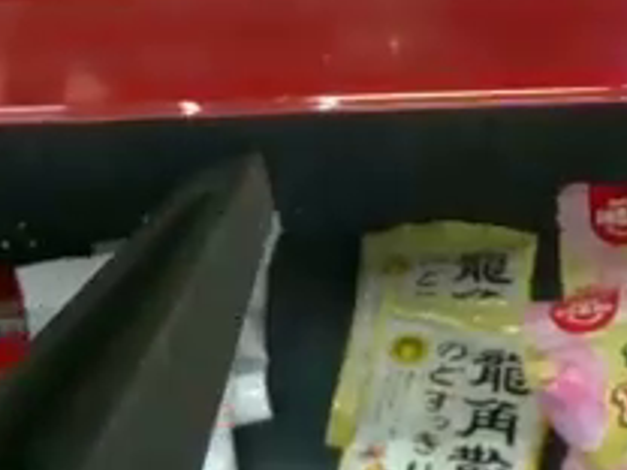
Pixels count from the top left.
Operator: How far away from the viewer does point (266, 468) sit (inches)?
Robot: About 27.0 inches
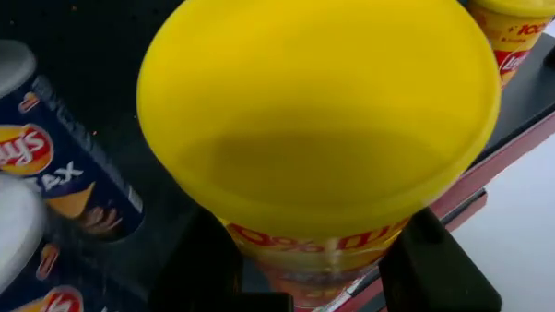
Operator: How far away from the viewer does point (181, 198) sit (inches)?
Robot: About 14.9 inches
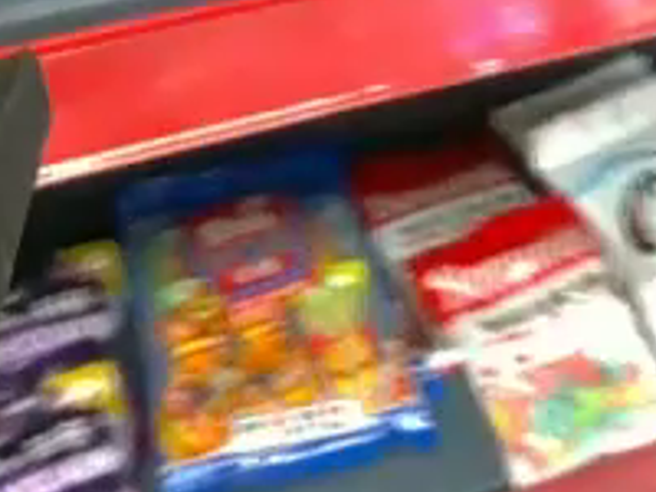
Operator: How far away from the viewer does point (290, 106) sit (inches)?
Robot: About 12.0 inches
